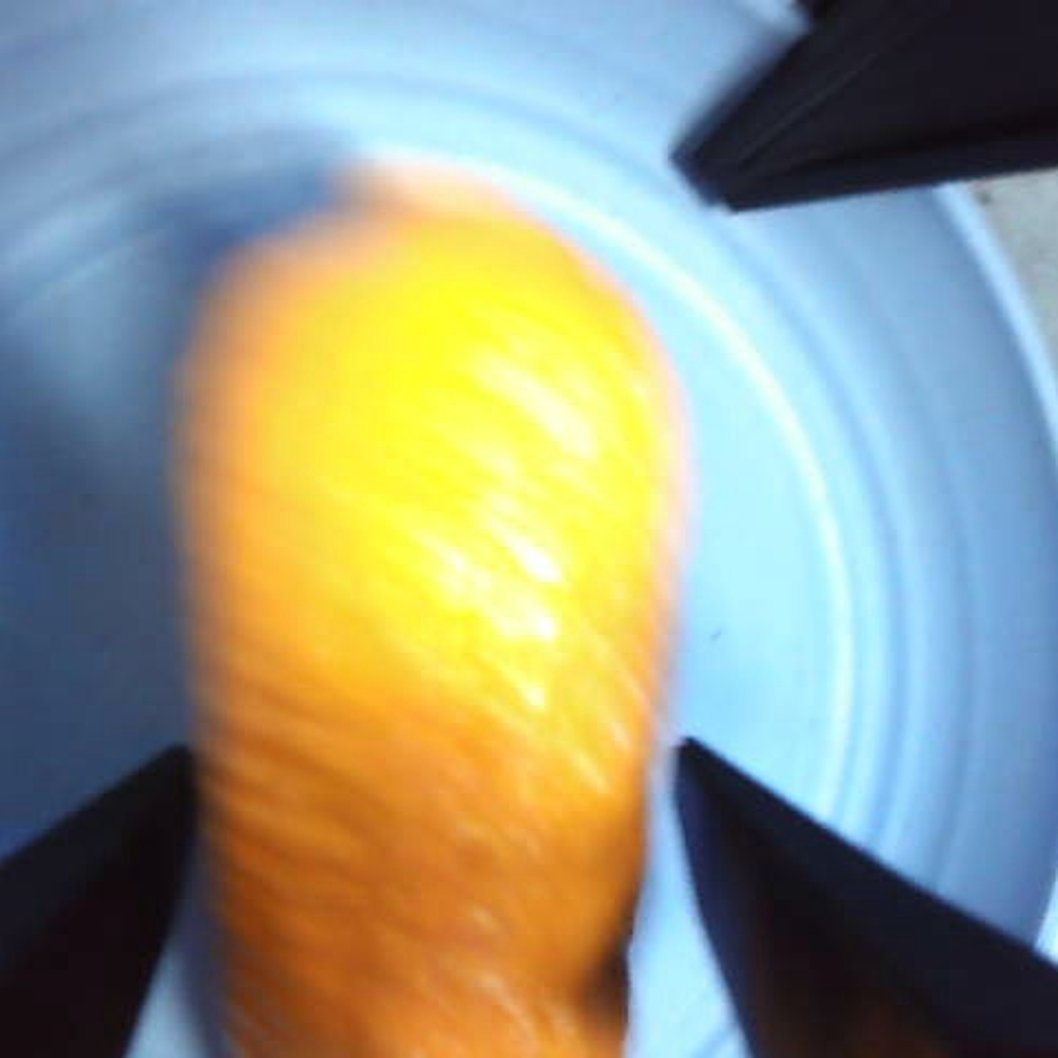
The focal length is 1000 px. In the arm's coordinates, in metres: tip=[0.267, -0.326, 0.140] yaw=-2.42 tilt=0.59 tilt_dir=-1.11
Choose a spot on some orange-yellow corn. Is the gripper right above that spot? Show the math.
Orange-yellow corn: pixel (435, 642)
Spot straight below the gripper: (445, 770)
Error right in the picture ≈ -0.005 m
Error up in the picture ≈ 0.014 m
Picture right, in the arm's axes = (cos(yaw), sin(yaw)) = (cos(-2.42), sin(-2.42)) = (-0.751, -0.661)
Picture up, in the arm's axes = (-sin(yaw), cos(yaw)) = (0.661, -0.751)
Move = error right × picture right + error up × picture up = -0.005 × (-0.751, -0.661) + 0.014 × (0.661, -0.751) = (0.013, -0.007) m
Target = tip + move = (0.267, -0.326) + (0.013, -0.007) = (0.280, -0.333) m
Length of the move = √(0.013² + (-0.007)²) = 0.015 m
Lined up (within 0.02 m)? 0.015 < 0.02, so yes
